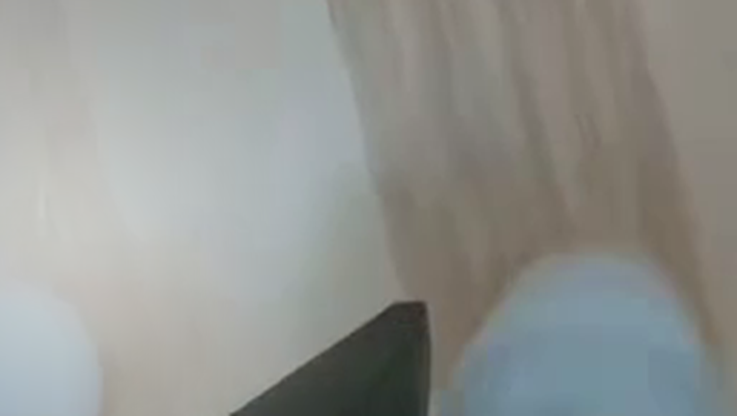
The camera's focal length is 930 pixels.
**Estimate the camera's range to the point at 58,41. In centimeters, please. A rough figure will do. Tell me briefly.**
The camera is 16 centimetres from the point at 58,41.

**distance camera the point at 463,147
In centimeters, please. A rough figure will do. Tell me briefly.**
Looks like 15 centimetres.

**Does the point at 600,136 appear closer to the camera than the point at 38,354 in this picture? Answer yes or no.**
yes

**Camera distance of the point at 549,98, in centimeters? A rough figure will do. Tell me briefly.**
Roughly 14 centimetres from the viewpoint.

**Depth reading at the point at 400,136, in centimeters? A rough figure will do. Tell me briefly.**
15 centimetres or so.

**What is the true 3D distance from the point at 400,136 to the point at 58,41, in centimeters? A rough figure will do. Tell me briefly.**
Around 6 centimetres, point to point.

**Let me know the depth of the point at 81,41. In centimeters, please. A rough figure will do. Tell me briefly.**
I'd estimate 16 centimetres.

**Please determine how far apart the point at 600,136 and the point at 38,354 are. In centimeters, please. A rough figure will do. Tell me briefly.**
~10 centimetres

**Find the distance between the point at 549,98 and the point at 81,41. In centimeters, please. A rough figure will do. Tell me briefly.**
Best guess: 8 centimetres.

